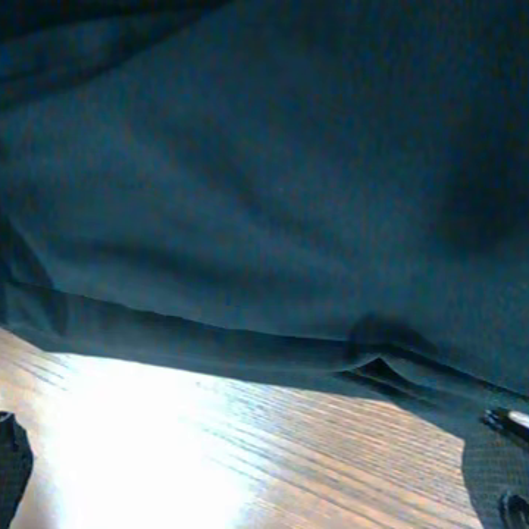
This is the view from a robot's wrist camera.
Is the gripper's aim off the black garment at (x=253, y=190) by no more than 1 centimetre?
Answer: no
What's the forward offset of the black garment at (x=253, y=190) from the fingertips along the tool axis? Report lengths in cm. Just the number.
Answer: 9.5
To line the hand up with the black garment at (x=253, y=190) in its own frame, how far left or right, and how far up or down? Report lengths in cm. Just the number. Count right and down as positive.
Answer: 0.3, -2.3
